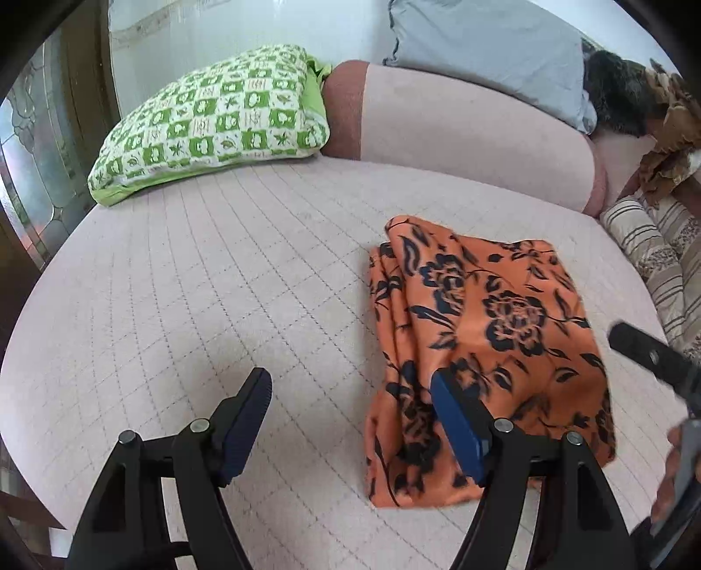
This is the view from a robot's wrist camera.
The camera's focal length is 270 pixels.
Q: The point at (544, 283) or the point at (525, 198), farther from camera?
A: the point at (525, 198)
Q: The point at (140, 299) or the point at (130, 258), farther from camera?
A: the point at (130, 258)
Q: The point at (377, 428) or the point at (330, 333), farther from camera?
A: the point at (330, 333)
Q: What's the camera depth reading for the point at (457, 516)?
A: about 4.6 inches
